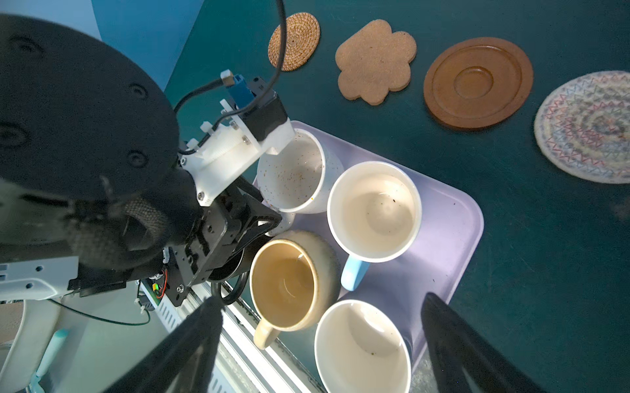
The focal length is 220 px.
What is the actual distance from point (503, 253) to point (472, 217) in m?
0.04

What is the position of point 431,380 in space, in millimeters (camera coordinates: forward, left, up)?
(241, -125, -204)

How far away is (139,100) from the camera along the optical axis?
82 millimetres

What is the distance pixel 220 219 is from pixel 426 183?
235 millimetres

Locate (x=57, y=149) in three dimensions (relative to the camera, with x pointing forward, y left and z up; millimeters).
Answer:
(64, 76, 8)

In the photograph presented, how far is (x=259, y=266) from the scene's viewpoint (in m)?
0.26

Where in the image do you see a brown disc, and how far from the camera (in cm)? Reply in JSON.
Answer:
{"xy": [477, 84], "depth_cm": 26.7}

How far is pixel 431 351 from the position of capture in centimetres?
8.6

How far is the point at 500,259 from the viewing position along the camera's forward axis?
236 millimetres

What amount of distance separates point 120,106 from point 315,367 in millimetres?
342

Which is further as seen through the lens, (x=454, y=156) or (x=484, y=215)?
(x=454, y=156)

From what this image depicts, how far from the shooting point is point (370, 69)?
0.33 m

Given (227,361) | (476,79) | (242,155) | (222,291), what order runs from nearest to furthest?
(242,155) < (476,79) < (222,291) < (227,361)

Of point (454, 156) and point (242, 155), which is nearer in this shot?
point (242, 155)

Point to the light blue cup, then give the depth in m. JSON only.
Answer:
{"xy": [375, 210], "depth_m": 0.290}

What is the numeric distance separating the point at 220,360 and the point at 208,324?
36.3cm

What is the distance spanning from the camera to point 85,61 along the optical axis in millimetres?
72

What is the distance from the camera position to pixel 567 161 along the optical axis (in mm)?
222

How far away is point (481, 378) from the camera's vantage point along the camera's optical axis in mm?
61
